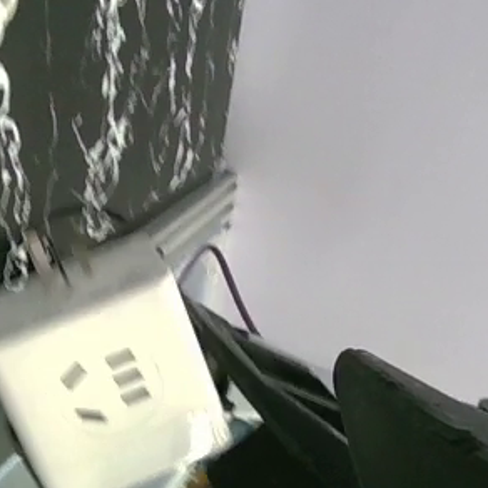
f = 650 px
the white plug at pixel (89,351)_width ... 5.8 cm.
